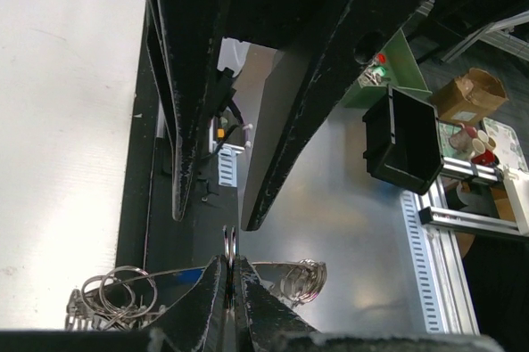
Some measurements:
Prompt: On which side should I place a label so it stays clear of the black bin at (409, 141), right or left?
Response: Left

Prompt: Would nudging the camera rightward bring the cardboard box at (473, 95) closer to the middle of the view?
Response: Yes

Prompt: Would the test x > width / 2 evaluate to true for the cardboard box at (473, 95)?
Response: Yes

